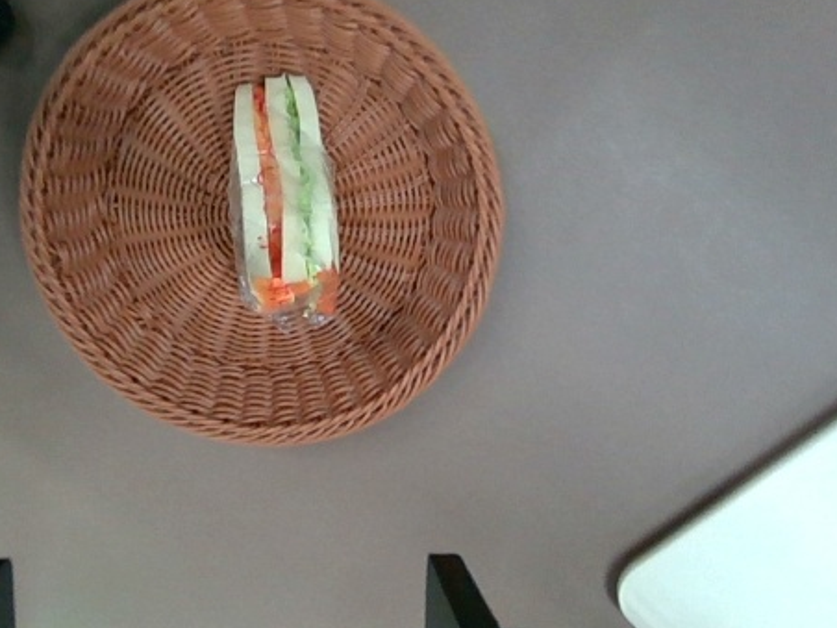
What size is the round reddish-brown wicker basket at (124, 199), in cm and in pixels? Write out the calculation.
Physical span ≈ 29.1 cm
Edge pixels: (89, 32), (435, 378)
Span in pixels = √((435 - 89)² + (378 - 32)²) = 489 px
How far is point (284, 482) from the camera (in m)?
0.55
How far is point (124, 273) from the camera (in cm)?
49.1
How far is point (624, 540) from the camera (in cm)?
53.9
